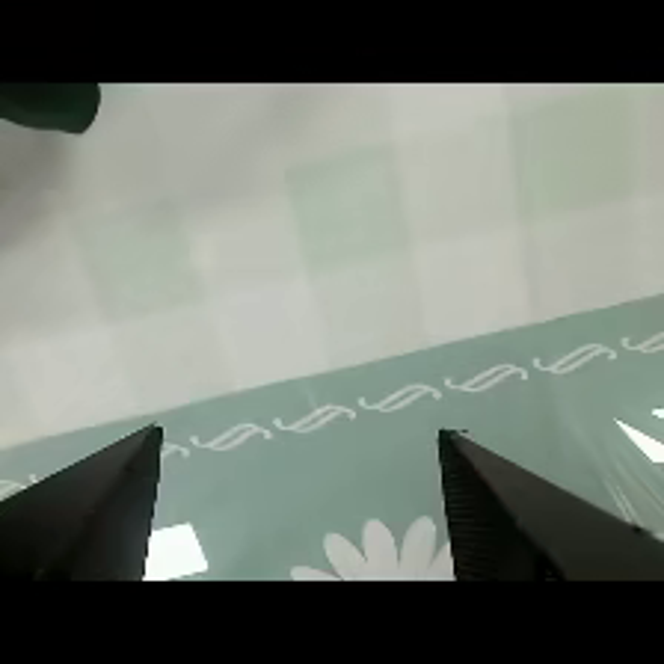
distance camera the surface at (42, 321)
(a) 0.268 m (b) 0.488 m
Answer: a
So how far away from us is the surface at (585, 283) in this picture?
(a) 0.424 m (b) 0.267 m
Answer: b
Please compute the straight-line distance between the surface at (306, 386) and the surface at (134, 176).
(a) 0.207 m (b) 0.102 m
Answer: b
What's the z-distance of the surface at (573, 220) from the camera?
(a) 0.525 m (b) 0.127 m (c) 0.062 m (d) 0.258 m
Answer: d
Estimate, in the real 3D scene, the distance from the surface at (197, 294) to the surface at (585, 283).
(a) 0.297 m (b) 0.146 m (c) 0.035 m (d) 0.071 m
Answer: b
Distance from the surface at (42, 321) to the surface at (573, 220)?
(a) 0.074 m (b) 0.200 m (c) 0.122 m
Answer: b
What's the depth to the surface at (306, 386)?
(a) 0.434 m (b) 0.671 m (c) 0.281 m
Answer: c
